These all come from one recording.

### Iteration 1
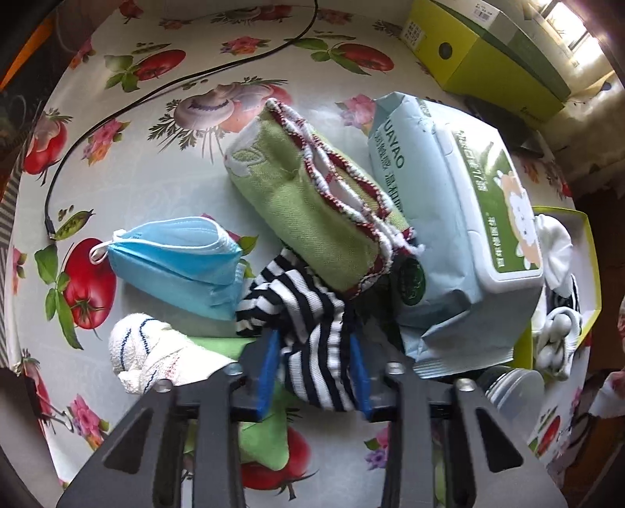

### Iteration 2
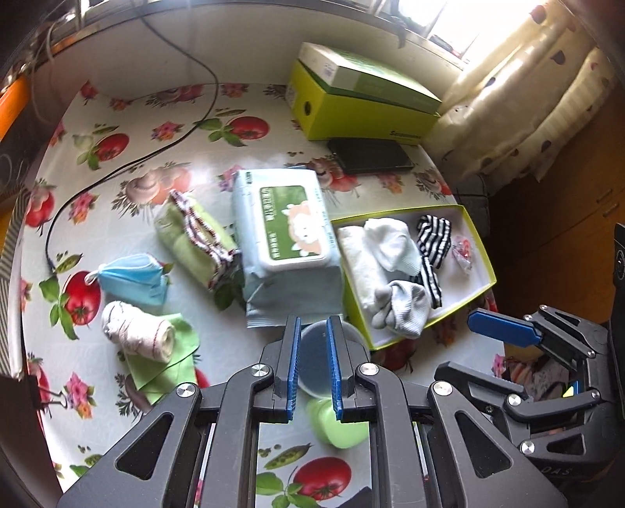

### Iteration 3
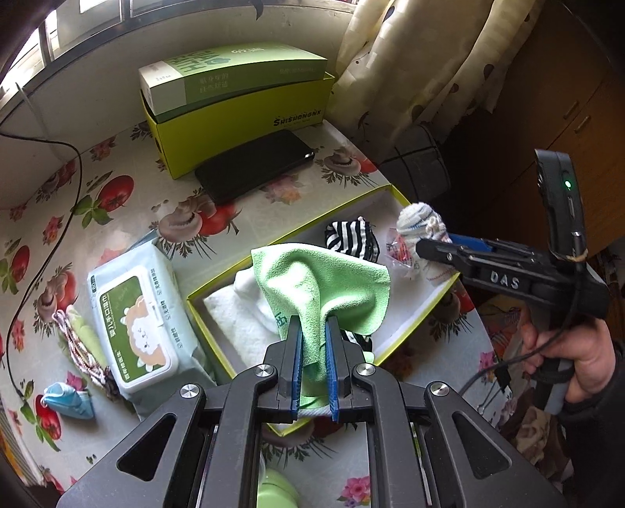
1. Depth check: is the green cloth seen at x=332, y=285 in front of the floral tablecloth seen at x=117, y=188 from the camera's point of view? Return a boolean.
True
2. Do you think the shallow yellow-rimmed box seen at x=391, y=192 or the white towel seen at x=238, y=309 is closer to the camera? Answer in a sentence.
The white towel is closest.
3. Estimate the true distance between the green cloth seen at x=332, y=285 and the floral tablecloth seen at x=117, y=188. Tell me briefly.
~34.6 cm
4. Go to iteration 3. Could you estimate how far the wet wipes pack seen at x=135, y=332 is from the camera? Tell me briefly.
14.6 cm.
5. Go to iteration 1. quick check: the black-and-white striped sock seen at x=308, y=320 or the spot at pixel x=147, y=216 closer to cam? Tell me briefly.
the black-and-white striped sock seen at x=308, y=320
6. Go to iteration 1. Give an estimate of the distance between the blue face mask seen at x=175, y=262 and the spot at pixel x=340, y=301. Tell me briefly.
Estimated: 8.1 cm.
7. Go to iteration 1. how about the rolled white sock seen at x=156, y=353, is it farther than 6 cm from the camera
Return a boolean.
True
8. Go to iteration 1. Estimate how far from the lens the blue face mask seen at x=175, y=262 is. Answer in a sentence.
I'd estimate 10.2 cm.
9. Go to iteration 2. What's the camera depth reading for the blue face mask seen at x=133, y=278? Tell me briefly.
Around 19.4 cm.
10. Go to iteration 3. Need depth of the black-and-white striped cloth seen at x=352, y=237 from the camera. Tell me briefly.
Depth: 24.9 cm.
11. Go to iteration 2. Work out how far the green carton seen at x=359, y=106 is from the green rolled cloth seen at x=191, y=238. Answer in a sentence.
I get 31.4 cm.
